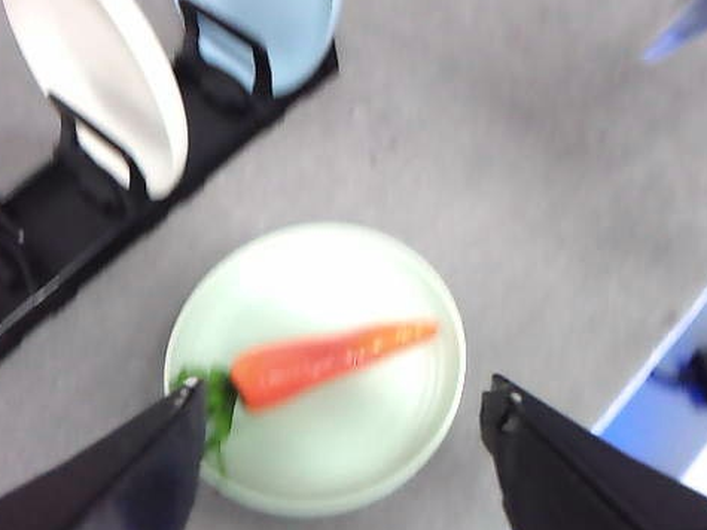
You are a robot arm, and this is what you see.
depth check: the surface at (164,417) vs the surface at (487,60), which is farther the surface at (487,60)
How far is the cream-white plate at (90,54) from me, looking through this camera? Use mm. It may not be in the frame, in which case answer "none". approximately 518 millimetres
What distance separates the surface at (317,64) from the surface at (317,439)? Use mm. approximately 299 millimetres
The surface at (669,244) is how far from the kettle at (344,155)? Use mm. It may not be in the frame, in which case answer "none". none
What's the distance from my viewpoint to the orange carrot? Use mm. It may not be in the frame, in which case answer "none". approximately 452 millimetres
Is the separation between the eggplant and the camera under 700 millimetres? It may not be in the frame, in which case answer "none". none
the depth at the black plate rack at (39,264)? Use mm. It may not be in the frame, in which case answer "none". approximately 522 millimetres
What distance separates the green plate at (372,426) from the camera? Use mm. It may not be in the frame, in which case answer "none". approximately 447 millimetres
